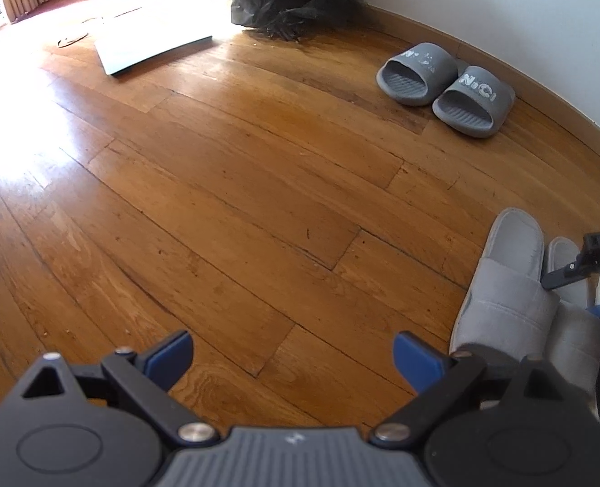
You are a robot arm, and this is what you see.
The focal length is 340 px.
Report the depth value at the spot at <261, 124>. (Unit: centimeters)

About 37.4 centimeters.

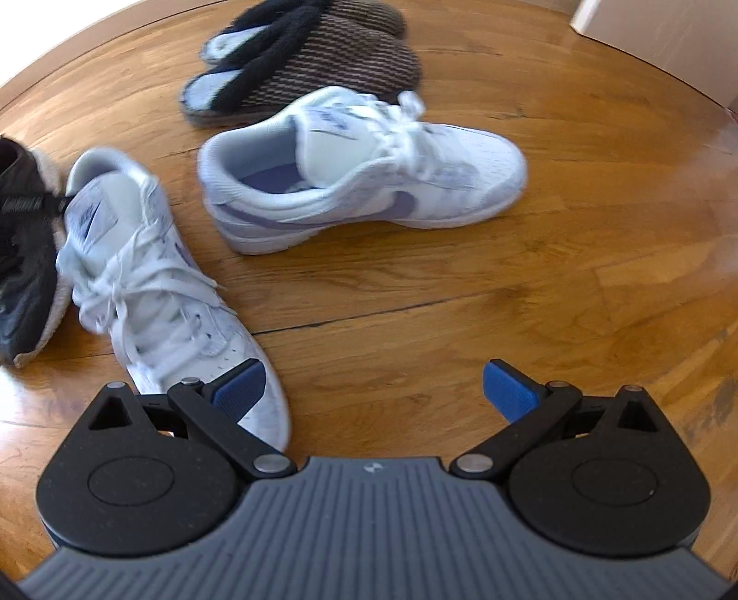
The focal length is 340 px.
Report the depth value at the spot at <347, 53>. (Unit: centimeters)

About 27.4 centimeters.

